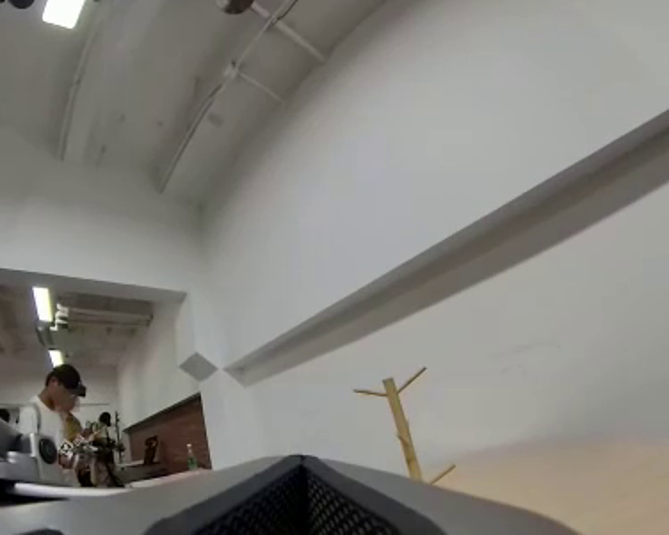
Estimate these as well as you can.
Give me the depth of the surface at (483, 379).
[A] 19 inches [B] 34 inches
[B]
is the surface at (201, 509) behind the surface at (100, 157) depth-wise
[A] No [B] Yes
[A]
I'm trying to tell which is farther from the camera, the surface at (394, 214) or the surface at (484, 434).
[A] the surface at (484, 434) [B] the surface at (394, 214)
[B]
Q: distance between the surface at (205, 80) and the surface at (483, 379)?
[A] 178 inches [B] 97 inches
[B]
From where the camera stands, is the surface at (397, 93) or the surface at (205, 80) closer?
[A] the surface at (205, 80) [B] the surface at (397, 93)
[B]
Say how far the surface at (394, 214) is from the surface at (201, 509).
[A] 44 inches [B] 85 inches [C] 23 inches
[A]
